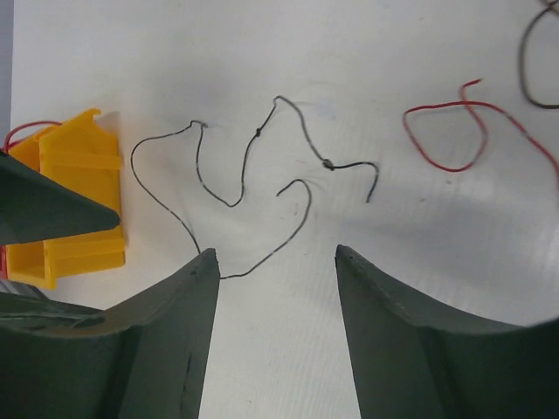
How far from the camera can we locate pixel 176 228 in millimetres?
321

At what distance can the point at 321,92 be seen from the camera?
0.23 m

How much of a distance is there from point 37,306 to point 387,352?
0.15 m

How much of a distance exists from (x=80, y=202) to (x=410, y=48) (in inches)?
9.09

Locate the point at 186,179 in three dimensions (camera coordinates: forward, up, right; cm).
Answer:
(31.1, 3.2, -8.6)

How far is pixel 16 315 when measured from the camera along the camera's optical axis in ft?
0.48

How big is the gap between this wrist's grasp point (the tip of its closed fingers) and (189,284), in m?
0.05

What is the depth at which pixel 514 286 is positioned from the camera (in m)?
0.17

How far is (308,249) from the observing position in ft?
0.78

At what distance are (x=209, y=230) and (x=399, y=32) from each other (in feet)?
0.67

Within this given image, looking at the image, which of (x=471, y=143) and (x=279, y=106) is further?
(x=279, y=106)

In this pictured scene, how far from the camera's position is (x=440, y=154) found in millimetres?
185

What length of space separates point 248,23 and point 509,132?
19.7cm

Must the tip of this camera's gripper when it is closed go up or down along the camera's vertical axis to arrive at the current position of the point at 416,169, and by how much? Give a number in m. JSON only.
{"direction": "up", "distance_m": 0.043}

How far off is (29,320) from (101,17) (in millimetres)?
373

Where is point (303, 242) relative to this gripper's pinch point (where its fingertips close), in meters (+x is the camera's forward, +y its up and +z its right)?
(0.090, -0.002, 0.017)

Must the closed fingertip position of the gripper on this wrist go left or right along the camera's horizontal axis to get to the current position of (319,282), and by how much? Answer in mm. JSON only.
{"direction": "right", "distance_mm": 28}

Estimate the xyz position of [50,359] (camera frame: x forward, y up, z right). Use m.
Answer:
(0.045, -0.020, -0.031)

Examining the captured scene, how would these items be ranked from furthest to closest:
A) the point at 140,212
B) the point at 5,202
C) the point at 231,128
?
the point at 140,212 → the point at 231,128 → the point at 5,202

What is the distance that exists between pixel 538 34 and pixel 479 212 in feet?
0.28

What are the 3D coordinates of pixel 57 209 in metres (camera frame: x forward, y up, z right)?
(0.227, 0.003, -0.150)

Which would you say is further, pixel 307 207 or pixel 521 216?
pixel 307 207

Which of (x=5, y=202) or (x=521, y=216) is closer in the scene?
(x=521, y=216)

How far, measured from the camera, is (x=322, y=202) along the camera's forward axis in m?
0.23

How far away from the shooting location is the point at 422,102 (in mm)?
189

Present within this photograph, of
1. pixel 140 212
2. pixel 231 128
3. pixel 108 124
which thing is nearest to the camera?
pixel 231 128

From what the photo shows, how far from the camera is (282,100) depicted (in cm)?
24.4
